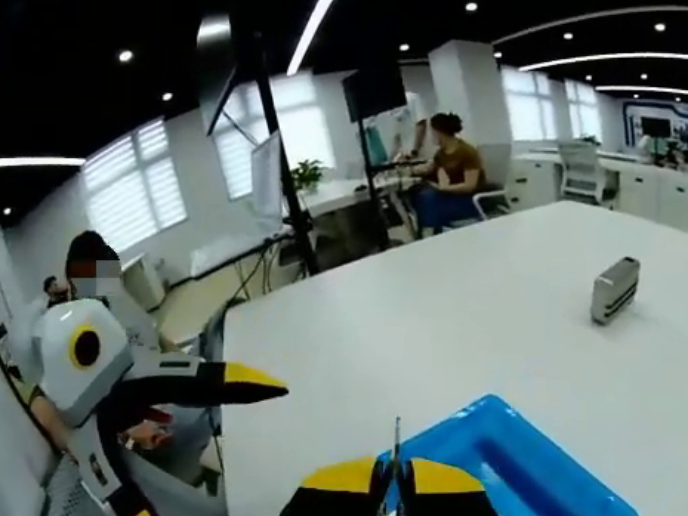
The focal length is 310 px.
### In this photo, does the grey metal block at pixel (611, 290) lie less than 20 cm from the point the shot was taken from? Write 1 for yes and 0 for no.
0

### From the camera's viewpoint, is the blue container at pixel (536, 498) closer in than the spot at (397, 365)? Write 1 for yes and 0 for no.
1

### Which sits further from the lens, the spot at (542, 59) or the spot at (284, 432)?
The spot at (542, 59).

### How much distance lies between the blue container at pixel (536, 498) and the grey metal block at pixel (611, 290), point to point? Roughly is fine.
Approximately 28 cm.

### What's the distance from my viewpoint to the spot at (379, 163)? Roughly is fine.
Approximately 187 cm.

